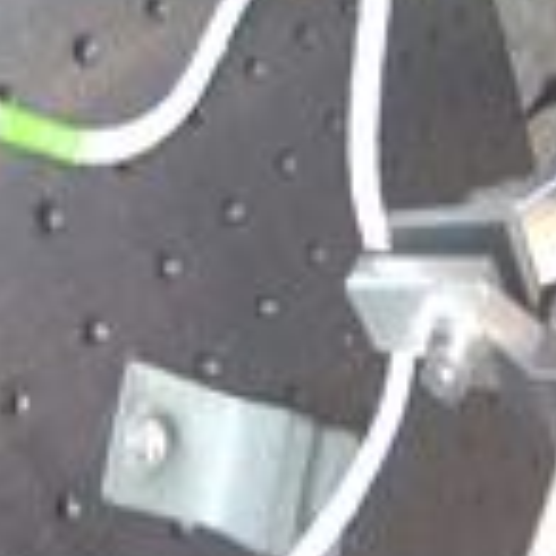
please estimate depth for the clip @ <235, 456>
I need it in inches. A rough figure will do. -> 6 in.
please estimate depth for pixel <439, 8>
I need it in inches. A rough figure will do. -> 9 in.
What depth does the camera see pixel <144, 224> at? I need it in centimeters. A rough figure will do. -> 15 cm.
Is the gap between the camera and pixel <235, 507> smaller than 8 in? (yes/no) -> Yes.
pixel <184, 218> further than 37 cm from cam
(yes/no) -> No.
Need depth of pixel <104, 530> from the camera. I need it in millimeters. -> 145 mm.
